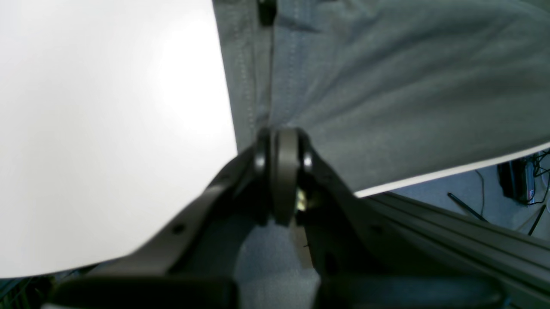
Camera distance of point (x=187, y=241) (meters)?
around 0.059 meters
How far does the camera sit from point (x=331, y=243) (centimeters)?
around 8.2 centimeters
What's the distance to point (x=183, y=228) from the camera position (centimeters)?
around 6.5 centimeters
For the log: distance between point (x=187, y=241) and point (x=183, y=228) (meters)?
around 0.007 meters
